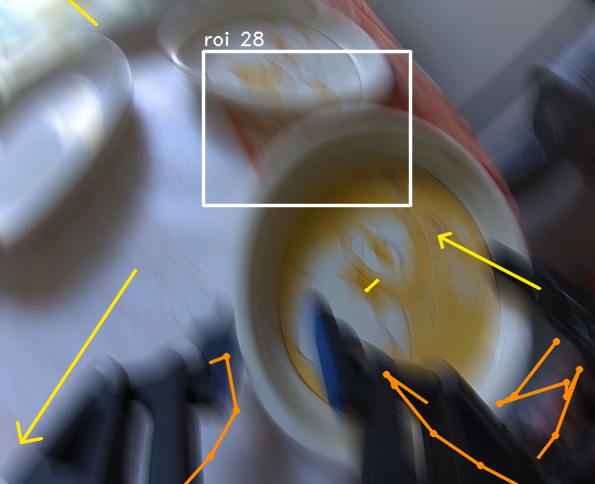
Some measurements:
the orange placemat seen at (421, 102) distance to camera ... 173 mm
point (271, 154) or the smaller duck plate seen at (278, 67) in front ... point (271, 154)
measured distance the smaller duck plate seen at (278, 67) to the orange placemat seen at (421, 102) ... 117 mm
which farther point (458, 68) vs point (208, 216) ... point (458, 68)
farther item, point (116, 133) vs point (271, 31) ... point (271, 31)
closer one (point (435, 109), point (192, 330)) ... point (192, 330)
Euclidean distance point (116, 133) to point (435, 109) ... 230 mm
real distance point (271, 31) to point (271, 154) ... 157 mm
